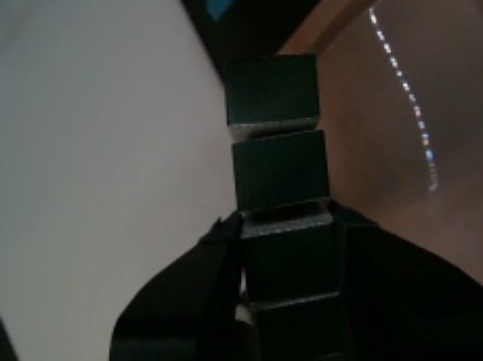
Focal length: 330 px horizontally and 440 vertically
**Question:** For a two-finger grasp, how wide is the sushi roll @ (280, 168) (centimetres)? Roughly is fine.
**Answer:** Looks like 3 centimetres.

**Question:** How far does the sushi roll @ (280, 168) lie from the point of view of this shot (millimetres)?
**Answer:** 119 millimetres or so.

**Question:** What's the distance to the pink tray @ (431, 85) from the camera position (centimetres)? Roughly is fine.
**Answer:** 21 centimetres, roughly.

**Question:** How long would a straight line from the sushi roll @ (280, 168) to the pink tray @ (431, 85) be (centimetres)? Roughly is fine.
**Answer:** approx 14 centimetres

